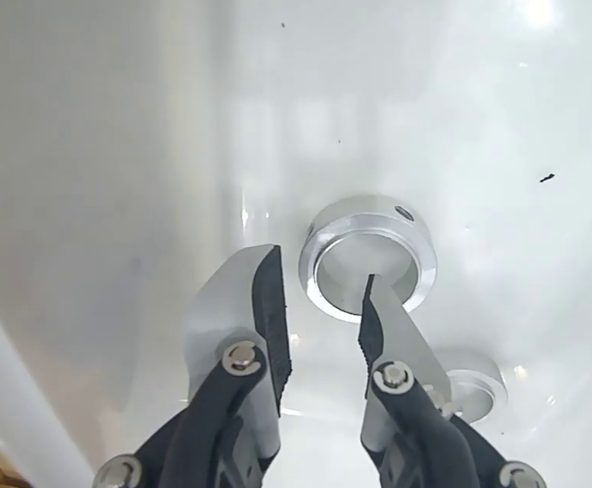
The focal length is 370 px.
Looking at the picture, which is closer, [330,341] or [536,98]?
[536,98]

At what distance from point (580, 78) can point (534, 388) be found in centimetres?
14.5

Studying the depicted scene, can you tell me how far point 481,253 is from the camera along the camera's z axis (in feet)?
0.449

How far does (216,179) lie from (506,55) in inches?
3.81

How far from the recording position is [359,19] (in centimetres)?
10.5

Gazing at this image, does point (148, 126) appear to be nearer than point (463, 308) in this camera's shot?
Yes

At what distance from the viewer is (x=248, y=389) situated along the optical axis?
0.081 metres

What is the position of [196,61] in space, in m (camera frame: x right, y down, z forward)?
(-0.029, -0.053, 0.114)

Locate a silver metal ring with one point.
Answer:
(369, 253)

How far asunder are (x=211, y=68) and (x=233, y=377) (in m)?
0.089

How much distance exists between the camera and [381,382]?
8.3 centimetres

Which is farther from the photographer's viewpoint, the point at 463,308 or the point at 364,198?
the point at 463,308

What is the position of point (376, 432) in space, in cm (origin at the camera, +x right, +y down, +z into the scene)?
(1.9, 4.5, 8.4)

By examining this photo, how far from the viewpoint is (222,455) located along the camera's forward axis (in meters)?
0.070

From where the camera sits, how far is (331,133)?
0.400ft

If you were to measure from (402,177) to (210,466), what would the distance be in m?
0.102

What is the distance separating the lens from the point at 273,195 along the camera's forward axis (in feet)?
0.446

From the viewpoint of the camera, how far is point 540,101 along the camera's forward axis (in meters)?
0.108
